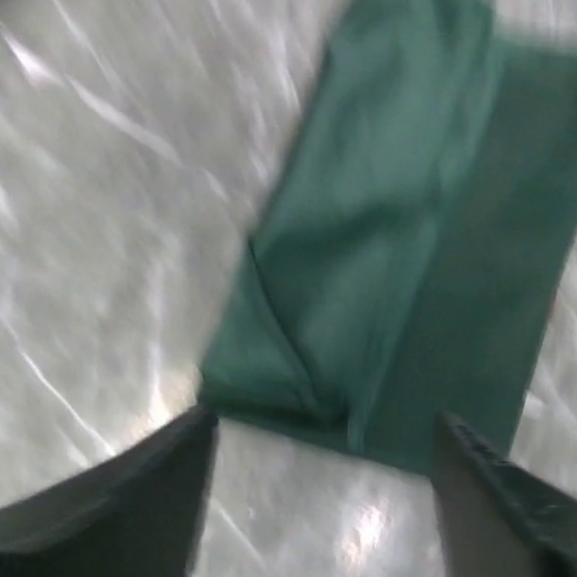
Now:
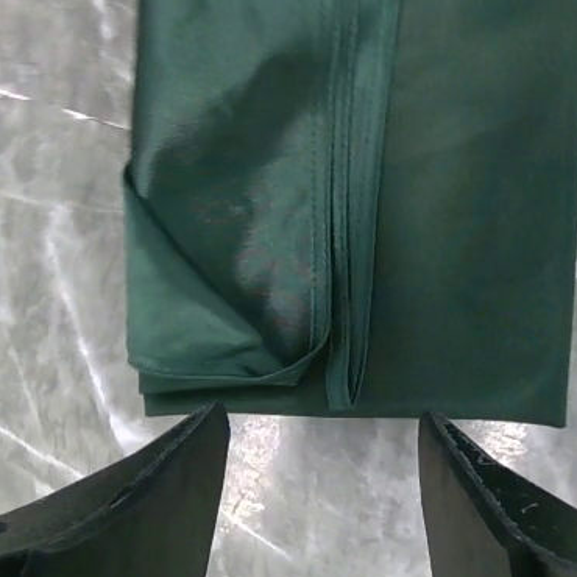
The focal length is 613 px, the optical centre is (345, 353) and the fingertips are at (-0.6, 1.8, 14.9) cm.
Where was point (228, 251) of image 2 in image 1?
[301, 315]
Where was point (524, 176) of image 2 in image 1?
[507, 326]
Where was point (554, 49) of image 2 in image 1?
[542, 254]
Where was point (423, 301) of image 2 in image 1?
[423, 388]
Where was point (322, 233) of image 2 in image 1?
[367, 322]
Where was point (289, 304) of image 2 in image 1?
[332, 364]
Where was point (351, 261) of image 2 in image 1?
[381, 347]
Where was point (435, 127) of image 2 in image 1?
[459, 278]
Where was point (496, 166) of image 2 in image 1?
[491, 314]
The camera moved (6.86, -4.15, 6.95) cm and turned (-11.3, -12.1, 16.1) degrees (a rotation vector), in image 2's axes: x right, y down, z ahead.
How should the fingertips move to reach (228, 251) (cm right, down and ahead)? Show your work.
In image 1: (301, 315)
Lens distortion: small
With the camera's turn undone = (301, 315) rotated by (11.3, 12.1, -16.1) degrees = (404, 187)
Disparity in x = 404 - 228 = 176 px
Pixels from centre = 404 - 345 = 59 px
Depth = (focal length * move right - pixels from centre * move ahead) / disparity = (613 * 6.86 - 59 * 6.95) / 176 = (4205.18 - 410.05) / 176 = 3795.13 / 176 = 21.6 cm
Right of the camera = (x - centre x) * depth / focal length = (228 - 345) * 21.6 / 613 = -4.1 cm
Down from the camera = (y - centre y) * depth / focal length = (251 - 353) * 21.6 / 613 = -3.6 cm
Offset = (right, down, depth) - fingertips = (-4.1, -3.6, 21.6) - (-0.6, 1.8, 14.9) = (-3.5, -5.4, 6.7) cm
Between the fingers? no
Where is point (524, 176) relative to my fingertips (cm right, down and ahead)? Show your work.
In image 1: (507, 326)
Lens distortion: small
With the camera's turn undone = (507, 326) rotated by (11.3, 12.1, -16.1) degrees = (630, 126)
Disparity in x = 630 - 524 = 106 px
Pixels from centre = 630 - 345 = 285 px
Depth = (focal length * move right - pixels from centre * move ahead) / disparity = (613 * 6.86 - 285 * 6.95) / 106 = (4205.18 - 1980.75) / 106 = 2224.43 / 106 = 21.0 cm
Right of the camera = (x - centre x) * depth / focal length = (524 - 345) * 21.0 / 613 = 6.1 cm
Down from the camera = (y - centre y) * depth / focal length = (176 - 353) * 21.0 / 613 = -6.1 cm
Offset = (right, down, depth) - fingertips = (6.1, -6.1, 21.0) - (-0.6, 1.8, 14.9) = (6.7, -7.9, 6.1) cm
Between the fingers? no
